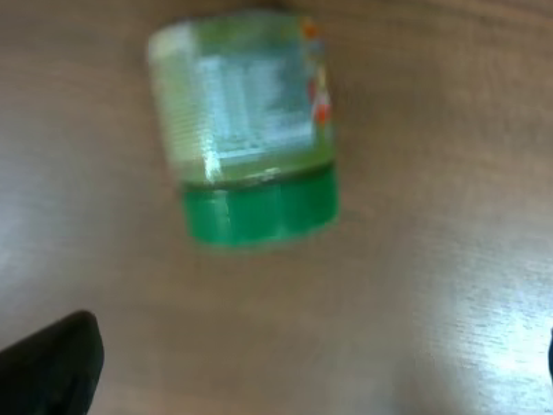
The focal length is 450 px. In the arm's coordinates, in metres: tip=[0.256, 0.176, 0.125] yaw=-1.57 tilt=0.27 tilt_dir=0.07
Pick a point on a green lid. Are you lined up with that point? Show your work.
Green lid: at (267, 212)
Going straight down, the gripper lands at: (325, 232)
Error right in the picture ≈ -0.021 m
Error up in the picture ≈ 0.009 m
Picture right, in the arm's axes = (cos(yaw), sin(yaw)) = (cos(-1.57), sin(-1.57)) = (0.001, -1.000)
Picture up, in the arm's axes = (-sin(yaw), cos(yaw)) = (1.000, 0.001)
Move = error right × picture right + error up × picture up = -0.021 × (0.001, -1.000) + 0.009 × (1.000, 0.001) = (0.009, 0.021) m
New position = tip + move = (0.256, 0.176) + (0.009, 0.021) = (0.265, 0.197) m
Length of the move = √(0.009² + 0.021²) = 0.023 m
Lined up (within 0.02 m)? 0.023 ≥ 0.02, so no
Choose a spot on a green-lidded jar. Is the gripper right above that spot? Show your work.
Green-lidded jar: at (237, 65)
Going straight down, the gripper lands at: (325, 232)
Error right in the picture ≈ -0.030 m
Error up in the picture ≈ 0.062 m
Picture right, in the arm's axes = (cos(yaw), sin(yaw)) = (cos(-1.57), sin(-1.57)) = (0.001, -1.000)
Picture up, in the arm's axes = (-sin(yaw), cos(yaw)) = (1.000, 0.001)
Move = error right × picture right + error up × picture up = -0.030 × (0.001, -1.000) + 0.062 × (1.000, 0.001) = (0.062, 0.030) m
New position = tip + move = (0.256, 0.176) + (0.062, 0.030) = (0.318, 0.206) m
Length of the move = √(0.062² + 0.030²) = 0.069 m
Lined up (within 0.02 m)? 0.069 ≥ 0.02, so no
